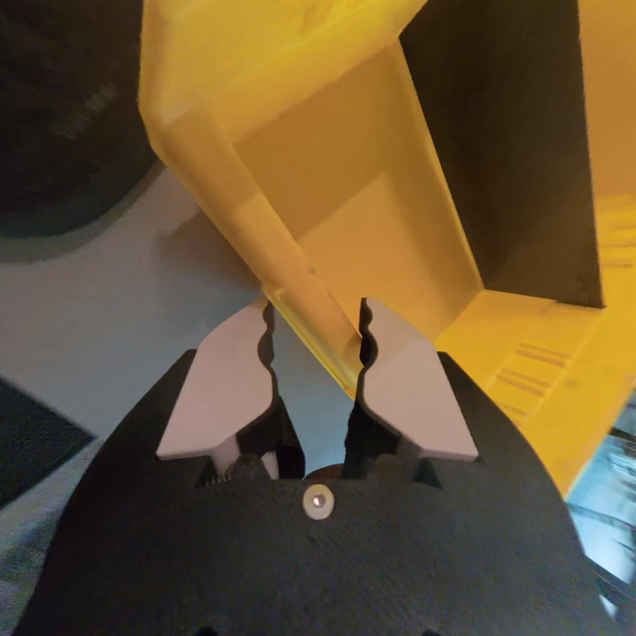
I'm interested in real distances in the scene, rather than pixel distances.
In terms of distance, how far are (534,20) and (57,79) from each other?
0.179 metres

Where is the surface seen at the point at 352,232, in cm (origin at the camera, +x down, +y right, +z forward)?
(-5.3, 2.1, 16.5)

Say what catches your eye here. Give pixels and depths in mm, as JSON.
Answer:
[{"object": "yellow bin", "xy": [344, 192], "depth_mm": 157}]

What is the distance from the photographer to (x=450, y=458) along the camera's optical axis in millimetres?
61

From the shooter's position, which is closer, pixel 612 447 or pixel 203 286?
pixel 203 286

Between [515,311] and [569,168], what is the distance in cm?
9.9

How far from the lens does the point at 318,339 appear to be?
11.6 centimetres

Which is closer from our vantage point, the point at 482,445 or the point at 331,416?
the point at 482,445

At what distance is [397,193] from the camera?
175mm

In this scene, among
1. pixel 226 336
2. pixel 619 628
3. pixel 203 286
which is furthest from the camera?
pixel 619 628

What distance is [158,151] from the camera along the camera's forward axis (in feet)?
0.265

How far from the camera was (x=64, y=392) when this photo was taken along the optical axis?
0.114m

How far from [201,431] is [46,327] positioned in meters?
0.094

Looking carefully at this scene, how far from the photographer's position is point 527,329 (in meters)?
0.187

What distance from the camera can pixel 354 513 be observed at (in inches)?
1.91

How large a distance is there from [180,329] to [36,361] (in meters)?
0.053

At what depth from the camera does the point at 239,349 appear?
0.093 m

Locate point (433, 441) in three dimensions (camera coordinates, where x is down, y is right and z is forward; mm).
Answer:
(30, 28, 65)
